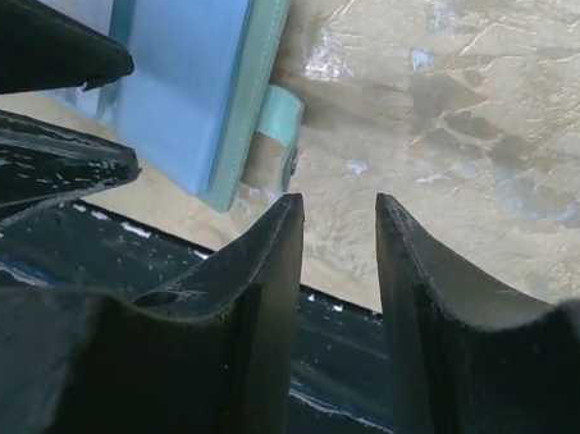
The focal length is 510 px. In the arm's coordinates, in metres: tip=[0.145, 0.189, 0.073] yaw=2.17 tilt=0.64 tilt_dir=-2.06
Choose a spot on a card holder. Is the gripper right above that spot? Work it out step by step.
Card holder: pixel (150, 106)
Where the gripper would land: (390, 144)
Offset right in the image ≈ -0.104 m
Offset up in the image ≈ 0.011 m
Image right, in the arm's axes = (cos(yaw), sin(yaw)) = (cos(2.17), sin(2.17)) = (-0.564, 0.826)
Image up, in the arm's axes = (-sin(yaw), cos(yaw)) = (-0.826, -0.564)
Move = offset right · image right + offset up · image up = -0.104 · (-0.564, 0.826) + 0.011 · (-0.826, -0.564) = (0.050, -0.092) m
New position = tip + move = (0.145, 0.189) + (0.050, -0.092) = (0.195, 0.097) m
Length of the move = √(0.050² + (-0.092)²) = 0.105 m
Lined up (within 0.02 m)? 0.105 ≥ 0.02, so no
